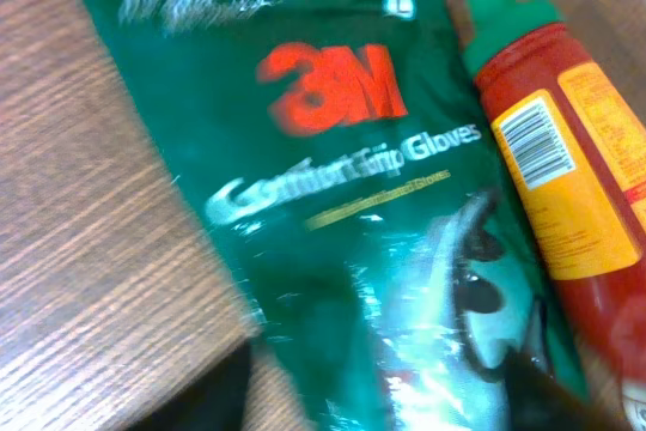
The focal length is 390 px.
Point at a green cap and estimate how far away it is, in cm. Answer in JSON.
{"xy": [499, 19], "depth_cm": 17.0}
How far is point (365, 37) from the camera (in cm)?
17.1
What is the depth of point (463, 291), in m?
0.16
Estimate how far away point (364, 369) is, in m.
0.15
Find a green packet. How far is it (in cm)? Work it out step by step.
Position in the image: (305, 96)
Edges: (215, 244), (492, 138)
Size in the image = sqrt((492 - 215)**2 + (244 - 138)**2) = 297 px
Physical size ~ 12.6 cm
Distance from the camera = focal length * physical size / size in the image = 390 * 12.6 / 297 = 16.5 cm
